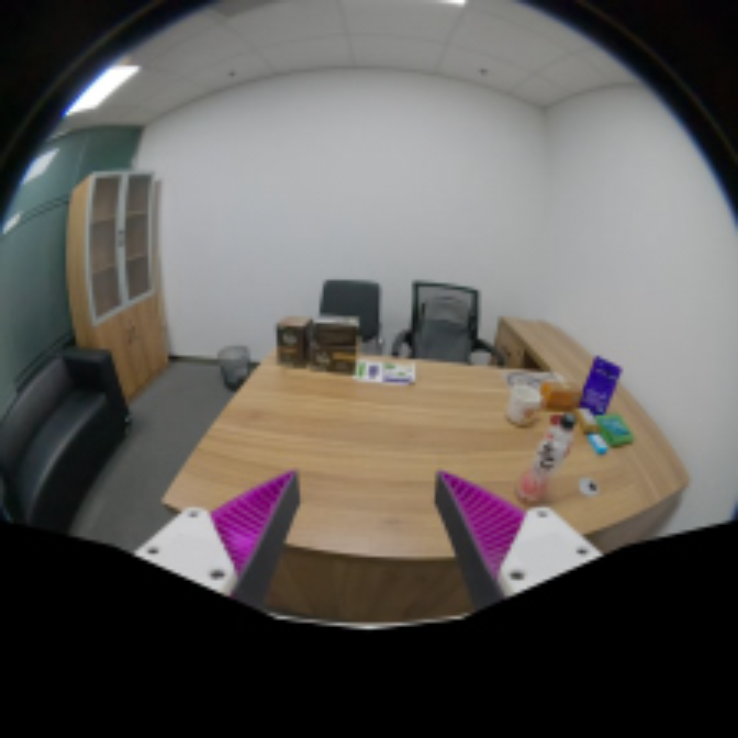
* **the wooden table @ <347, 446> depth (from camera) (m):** 0.63
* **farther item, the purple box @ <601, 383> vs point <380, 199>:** point <380, 199>
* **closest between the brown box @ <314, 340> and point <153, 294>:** brown box @ <314, 340>
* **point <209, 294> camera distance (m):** 2.05
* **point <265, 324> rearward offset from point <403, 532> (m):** 1.71
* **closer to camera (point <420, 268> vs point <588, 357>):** point <588, 357>
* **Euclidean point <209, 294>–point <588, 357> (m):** 2.69
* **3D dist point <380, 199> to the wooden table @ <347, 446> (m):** 1.69
